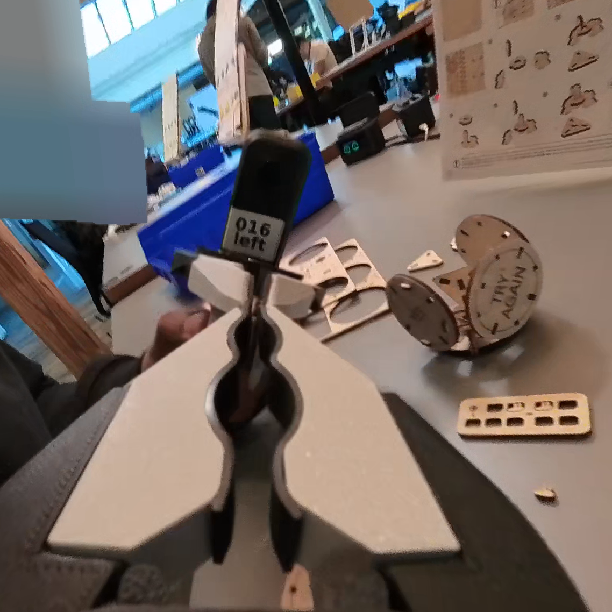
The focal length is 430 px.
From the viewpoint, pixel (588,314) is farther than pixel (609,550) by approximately 10 cm.
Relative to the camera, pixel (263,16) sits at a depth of 507 cm.
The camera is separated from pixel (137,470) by 7 cm.
